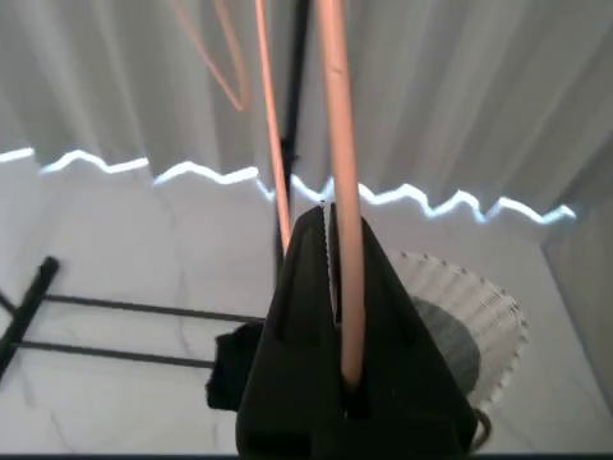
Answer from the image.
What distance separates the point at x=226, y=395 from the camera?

26.5 in

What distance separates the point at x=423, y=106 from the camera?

48.6 in

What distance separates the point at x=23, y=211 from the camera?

52.5 in

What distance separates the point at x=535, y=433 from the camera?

43.6 in

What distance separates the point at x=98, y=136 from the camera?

54.1 in

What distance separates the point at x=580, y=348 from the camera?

49.9 in

